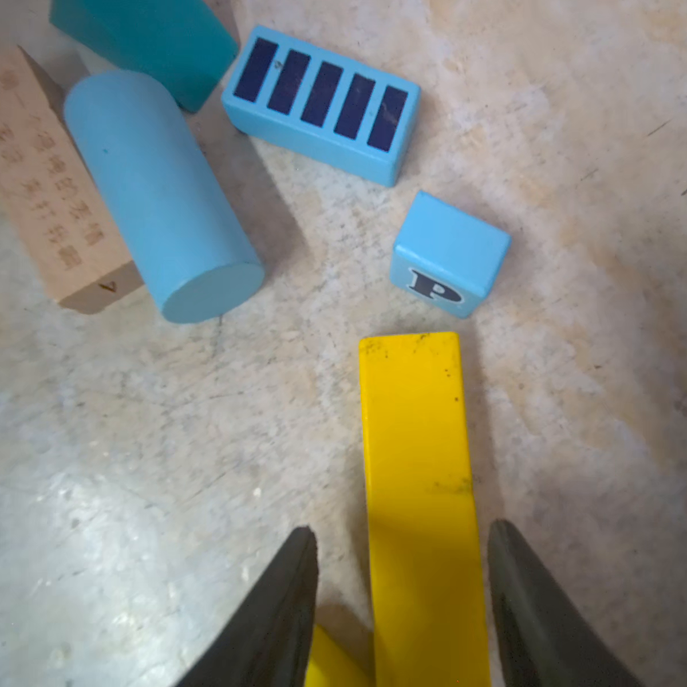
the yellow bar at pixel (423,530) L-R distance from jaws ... 0.6 cm to the right
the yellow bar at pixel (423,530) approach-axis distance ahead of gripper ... 1.0 cm
